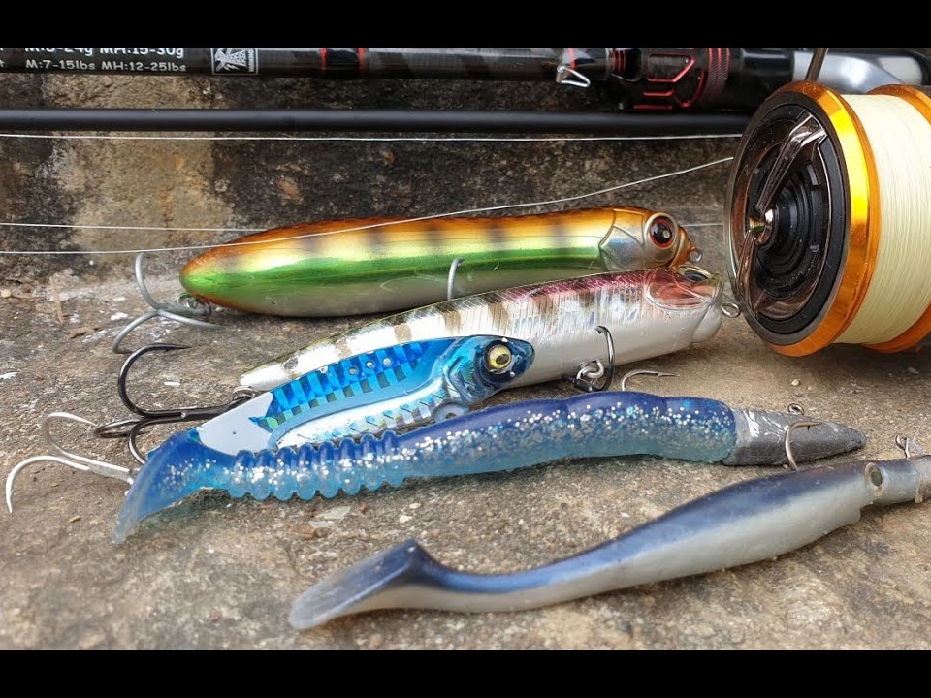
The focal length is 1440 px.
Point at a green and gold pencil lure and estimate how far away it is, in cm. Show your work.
Position in the image: (426, 259)
Endpoints: (180, 281), (687, 237)
Apparent size = sqrt((687 - 180)**2 + (281 - 237)**2) = 509 px
True size ~ 11.8 cm
Distance from the camera = focal length * true size / apparent size = 1440 * 11.8 / 509 = 33.4 cm
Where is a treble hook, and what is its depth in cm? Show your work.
Position in the image: (158, 415)
Endpoints: (95, 427), (255, 392)
Apparent size = sqrt((255 - 95)**2 + (427 - 392)**2) = 164 px
True size ~ 3.2 cm
Distance from the camera = focal length * true size / apparent size = 1440 * 3.2 / 164 = 28.1 cm
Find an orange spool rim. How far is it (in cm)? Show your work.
Position in the image: (857, 219)
Endpoints: (837, 338), (847, 105)
Apparent size = sqrt((847 - 837)**2 + (338 - 105)**2) = 233 px
True size ~ 4.7 cm
Distance from the camera = focal length * true size / apparent size = 1440 * 4.7 / 233 = 29.0 cm
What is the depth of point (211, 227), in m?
0.366
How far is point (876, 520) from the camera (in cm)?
27.3
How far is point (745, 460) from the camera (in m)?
0.285
